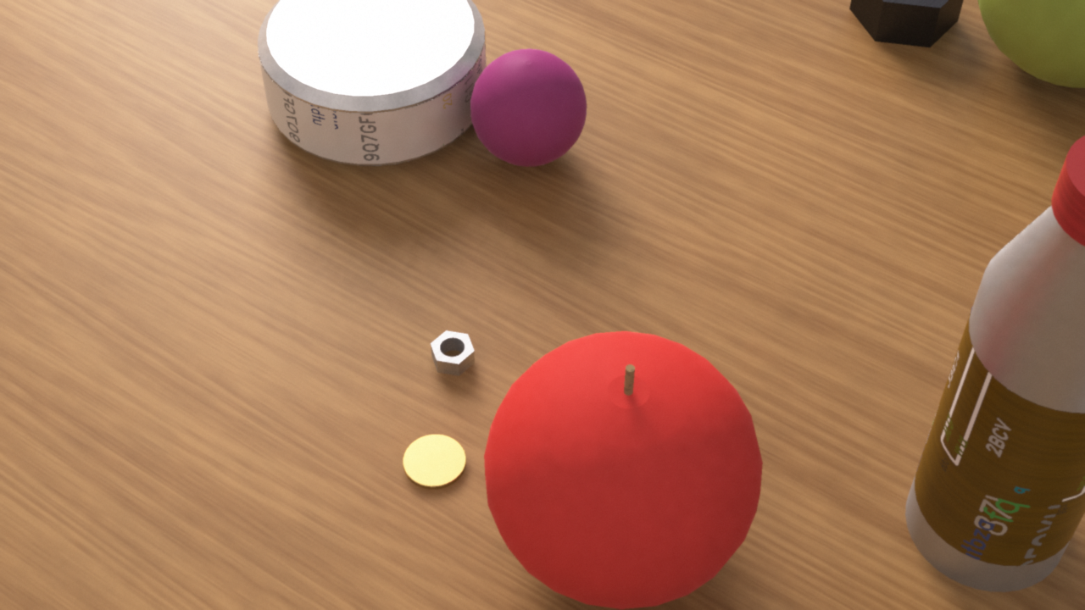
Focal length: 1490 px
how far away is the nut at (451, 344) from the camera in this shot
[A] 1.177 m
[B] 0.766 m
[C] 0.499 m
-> [C] 0.499 m
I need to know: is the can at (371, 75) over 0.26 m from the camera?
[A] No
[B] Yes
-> [B] Yes
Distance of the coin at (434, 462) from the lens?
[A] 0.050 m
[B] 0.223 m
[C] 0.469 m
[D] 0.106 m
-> [C] 0.469 m
